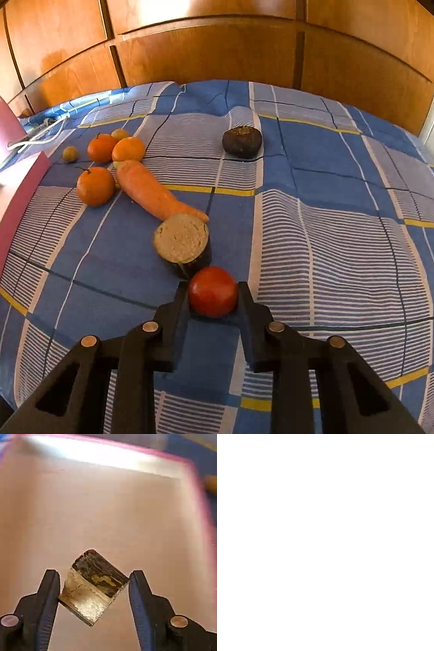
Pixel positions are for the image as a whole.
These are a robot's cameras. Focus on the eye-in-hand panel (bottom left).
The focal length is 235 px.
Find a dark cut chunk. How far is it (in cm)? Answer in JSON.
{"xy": [95, 596], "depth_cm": 11.2}
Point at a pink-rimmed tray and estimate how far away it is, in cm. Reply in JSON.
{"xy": [95, 497], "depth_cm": 22.4}
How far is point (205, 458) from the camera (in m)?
0.304
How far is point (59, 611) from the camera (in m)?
0.159
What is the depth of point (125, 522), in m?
0.213
